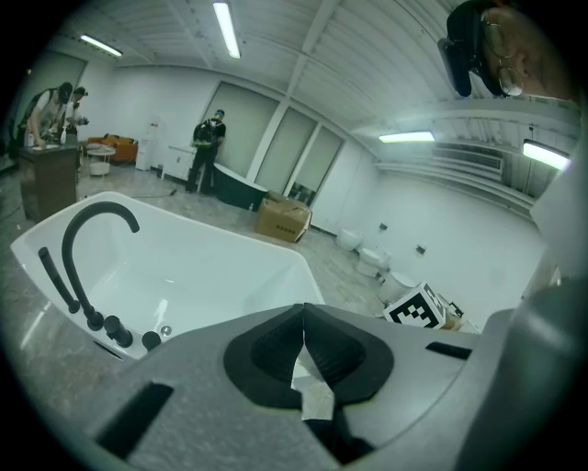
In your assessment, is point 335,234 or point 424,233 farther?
point 335,234

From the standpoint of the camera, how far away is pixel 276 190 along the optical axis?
11.202ft

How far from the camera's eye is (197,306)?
2.321 feet

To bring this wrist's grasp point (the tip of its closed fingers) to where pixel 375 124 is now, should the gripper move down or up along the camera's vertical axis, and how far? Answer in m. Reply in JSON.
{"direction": "up", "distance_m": 2.253}

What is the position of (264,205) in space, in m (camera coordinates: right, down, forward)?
(-0.555, -0.466, 2.123)

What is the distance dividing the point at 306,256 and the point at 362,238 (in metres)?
2.055

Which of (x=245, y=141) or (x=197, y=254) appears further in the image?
(x=245, y=141)

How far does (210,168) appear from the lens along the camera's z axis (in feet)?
7.688

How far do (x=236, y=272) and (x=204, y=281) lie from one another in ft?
0.755

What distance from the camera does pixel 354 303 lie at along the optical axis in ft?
5.509

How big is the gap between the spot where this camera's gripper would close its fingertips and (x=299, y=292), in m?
0.712

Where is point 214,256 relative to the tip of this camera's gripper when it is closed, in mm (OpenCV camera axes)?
(-531, 77, 662)

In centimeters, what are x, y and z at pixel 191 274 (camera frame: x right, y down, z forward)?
(-69.7, 25.6, 74.7)

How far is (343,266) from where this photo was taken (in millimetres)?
2561

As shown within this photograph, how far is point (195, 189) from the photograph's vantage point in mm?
2381

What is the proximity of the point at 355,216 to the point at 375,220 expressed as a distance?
682 millimetres

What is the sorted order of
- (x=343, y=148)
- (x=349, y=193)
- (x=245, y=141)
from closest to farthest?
(x=245, y=141) → (x=343, y=148) → (x=349, y=193)

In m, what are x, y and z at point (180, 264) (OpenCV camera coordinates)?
(-0.748, 0.186, 0.706)

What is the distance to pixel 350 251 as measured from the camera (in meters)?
3.600

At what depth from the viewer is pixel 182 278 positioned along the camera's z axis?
72.9cm

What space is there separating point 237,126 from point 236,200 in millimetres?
1747

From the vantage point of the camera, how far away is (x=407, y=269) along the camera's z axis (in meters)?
2.366

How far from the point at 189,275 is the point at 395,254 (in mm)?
3473

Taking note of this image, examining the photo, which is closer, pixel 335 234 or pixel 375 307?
pixel 375 307

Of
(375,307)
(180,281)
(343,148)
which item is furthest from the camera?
(343,148)

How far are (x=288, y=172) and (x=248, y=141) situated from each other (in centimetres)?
119.7

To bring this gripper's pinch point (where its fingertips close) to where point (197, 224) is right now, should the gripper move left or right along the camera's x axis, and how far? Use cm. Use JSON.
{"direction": "left", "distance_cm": 59.0}
